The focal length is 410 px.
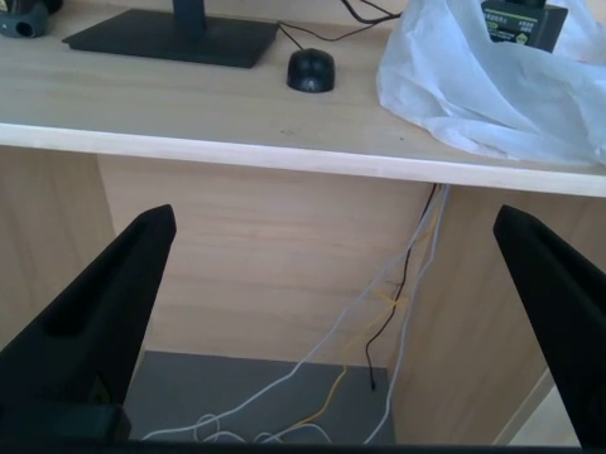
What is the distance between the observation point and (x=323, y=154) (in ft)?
1.016

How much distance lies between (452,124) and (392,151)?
0.179 ft

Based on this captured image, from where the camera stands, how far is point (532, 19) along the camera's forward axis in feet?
1.038

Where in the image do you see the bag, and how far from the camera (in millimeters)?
[535, 82], 274 millimeters

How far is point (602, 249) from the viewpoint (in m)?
0.404

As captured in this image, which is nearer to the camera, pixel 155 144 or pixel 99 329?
pixel 99 329

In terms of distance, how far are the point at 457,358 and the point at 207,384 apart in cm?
69.3

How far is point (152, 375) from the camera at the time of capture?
112.7cm

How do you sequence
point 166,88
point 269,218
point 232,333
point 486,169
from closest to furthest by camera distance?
point 486,169 → point 166,88 → point 269,218 → point 232,333

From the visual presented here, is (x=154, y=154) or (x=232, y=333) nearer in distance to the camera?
(x=154, y=154)

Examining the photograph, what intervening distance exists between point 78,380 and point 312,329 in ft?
3.456

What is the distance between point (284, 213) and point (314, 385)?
51.7 centimetres

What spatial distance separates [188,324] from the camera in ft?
3.684

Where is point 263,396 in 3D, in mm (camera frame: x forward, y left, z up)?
(1089, 106, -454)

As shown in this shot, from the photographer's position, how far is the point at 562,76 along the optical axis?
0.832 feet

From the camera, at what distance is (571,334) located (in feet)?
0.301

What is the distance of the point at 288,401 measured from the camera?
3.539 ft

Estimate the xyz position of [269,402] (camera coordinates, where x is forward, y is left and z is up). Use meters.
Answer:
(1.076, 0.088, -0.466)
